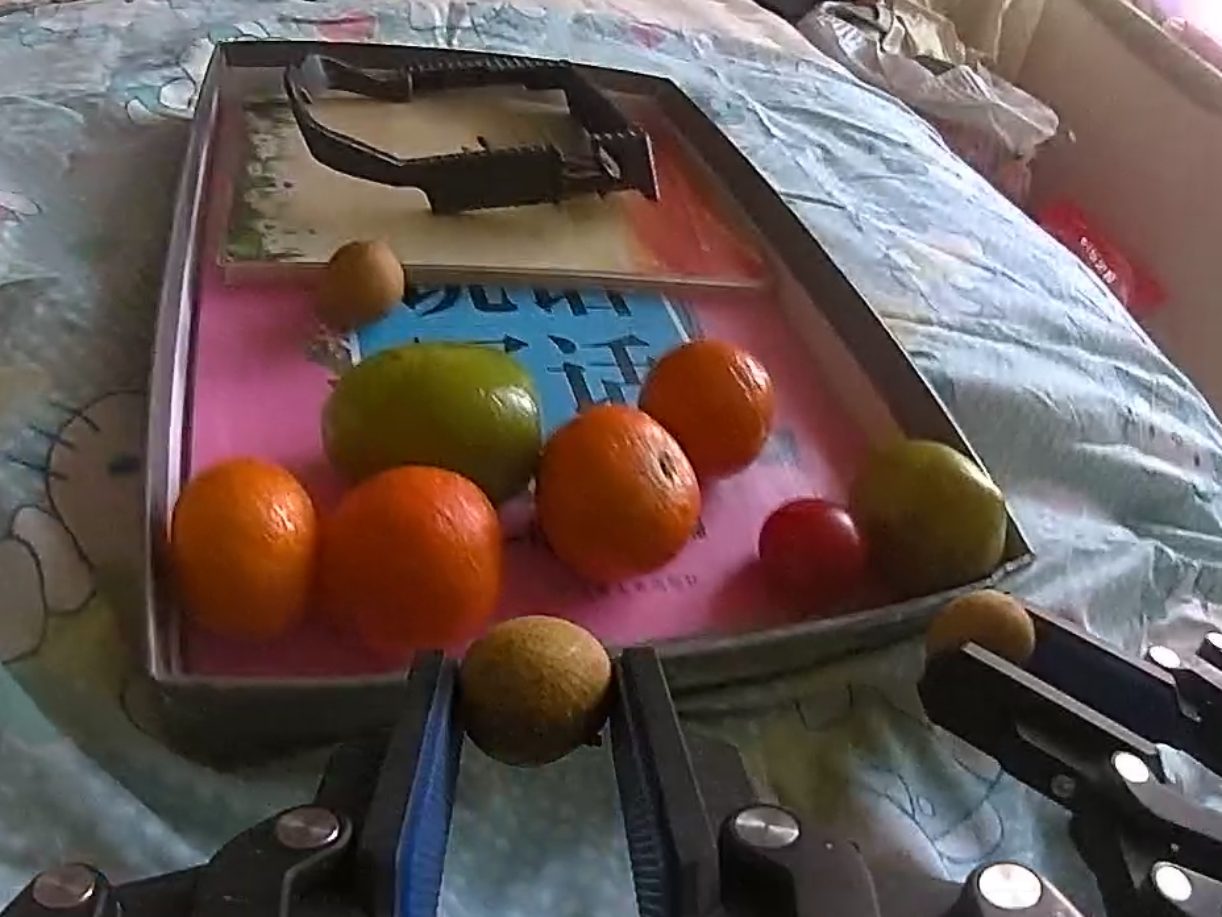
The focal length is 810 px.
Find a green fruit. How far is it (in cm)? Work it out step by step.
Position in the image: (451, 406)
Edge pixels: (327, 399), (539, 431)
Span in the image = √((539 − 327)² + (431 − 399)²) = 214 px
Real span ≈ 5.1 cm
Depth = focal length × real span ÷ span in the image = 810 × 5.1 ÷ 214 = 19.3 cm
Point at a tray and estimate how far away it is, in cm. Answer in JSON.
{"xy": [245, 365], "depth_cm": 22.3}
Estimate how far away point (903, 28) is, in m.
1.449
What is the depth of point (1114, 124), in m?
1.286
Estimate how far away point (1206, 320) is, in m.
1.180
